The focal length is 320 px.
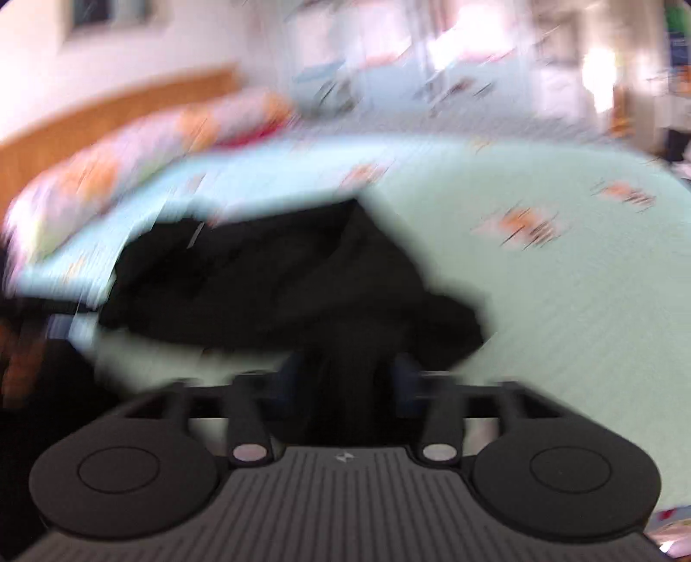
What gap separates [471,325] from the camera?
7.14 inches

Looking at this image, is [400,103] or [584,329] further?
[400,103]

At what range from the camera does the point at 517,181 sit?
0.503 metres

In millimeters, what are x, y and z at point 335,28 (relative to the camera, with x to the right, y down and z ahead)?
(-90, -2054, 2011)

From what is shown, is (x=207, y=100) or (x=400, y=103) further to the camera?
(x=400, y=103)

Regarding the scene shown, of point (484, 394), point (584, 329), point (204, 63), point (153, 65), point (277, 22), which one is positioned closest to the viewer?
point (484, 394)

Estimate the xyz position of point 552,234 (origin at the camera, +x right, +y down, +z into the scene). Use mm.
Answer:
(258, -60, 342)

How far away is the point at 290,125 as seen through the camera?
168.6 cm

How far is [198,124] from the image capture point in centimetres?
116.4

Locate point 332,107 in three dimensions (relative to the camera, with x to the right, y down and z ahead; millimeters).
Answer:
(-125, -1488, 2461)

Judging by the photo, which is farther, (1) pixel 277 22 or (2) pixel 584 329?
(1) pixel 277 22

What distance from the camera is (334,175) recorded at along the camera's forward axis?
2.237ft

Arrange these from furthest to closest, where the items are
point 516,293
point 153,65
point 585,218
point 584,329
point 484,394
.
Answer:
point 153,65, point 585,218, point 516,293, point 584,329, point 484,394

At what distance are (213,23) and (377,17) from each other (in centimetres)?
123.4

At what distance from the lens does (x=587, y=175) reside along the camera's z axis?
0.497 metres

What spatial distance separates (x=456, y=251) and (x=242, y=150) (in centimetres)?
123.5

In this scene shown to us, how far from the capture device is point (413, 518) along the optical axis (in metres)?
0.042

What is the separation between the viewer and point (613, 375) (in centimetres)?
17.1

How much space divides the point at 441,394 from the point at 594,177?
680 millimetres

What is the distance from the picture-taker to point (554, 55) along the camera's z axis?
1.512 meters

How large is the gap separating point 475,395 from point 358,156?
2.643ft

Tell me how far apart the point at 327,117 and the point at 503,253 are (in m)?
2.630

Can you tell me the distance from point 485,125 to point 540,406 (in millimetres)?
1225
